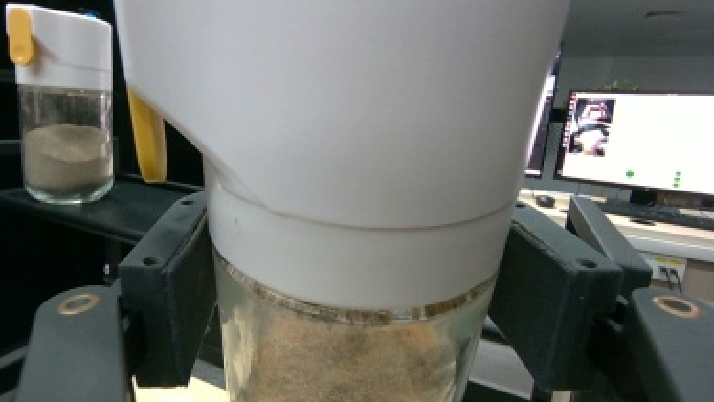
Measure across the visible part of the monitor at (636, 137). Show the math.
True size ≈ 39.7 cm
Endpoints: (634, 187), (638, 92)
Apparent size = √((638 − 634)² + (187 − 92)²) = 95 px
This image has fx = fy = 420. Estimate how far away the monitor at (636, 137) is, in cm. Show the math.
Distance = focal length × true size ÷ apparent size = 420 × 39.7 ÷ 95 = 175.5 cm
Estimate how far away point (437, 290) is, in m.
0.068
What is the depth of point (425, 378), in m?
0.074
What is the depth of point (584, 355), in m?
0.075
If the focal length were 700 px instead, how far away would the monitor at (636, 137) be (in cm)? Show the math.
Distance = focal length × true size ÷ apparent size = 700 × 39.7 ÷ 95 = 292.5 cm
